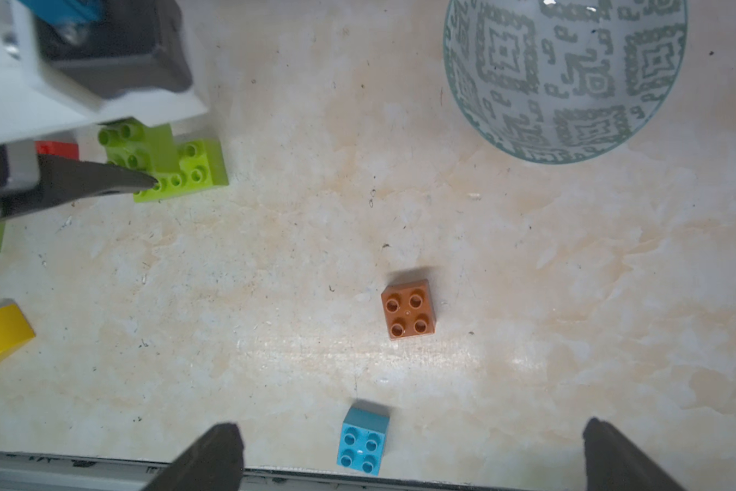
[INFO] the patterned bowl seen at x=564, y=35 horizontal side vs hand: Right
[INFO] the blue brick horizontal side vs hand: Left
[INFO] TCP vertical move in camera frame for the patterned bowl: Up
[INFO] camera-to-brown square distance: 24cm
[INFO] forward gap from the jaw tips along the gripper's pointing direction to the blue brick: 11cm
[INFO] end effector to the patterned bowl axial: 17cm
